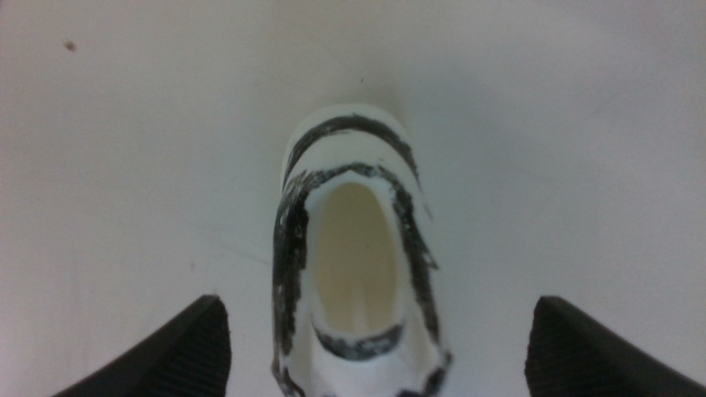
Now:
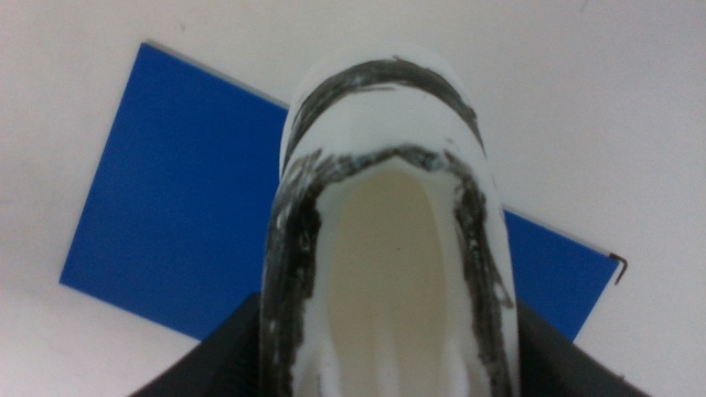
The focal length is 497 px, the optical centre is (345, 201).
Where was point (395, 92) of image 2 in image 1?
moved
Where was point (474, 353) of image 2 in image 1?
moved
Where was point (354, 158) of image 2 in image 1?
moved
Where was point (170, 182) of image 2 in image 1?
out of view
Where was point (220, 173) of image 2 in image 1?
out of view
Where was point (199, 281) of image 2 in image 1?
out of view
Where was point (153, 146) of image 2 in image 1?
out of view
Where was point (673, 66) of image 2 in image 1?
out of view
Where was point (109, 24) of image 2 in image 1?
out of view
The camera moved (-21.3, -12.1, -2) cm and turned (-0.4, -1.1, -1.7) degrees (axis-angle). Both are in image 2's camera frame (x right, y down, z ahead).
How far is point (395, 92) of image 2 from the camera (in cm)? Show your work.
Match in image 1: it moved, so can't triangulate
Depth by eye ≈ 10.8 cm
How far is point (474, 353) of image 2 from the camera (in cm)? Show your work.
Match in image 1: it moved, so can't triangulate
Depth by eye ≈ 9.3 cm
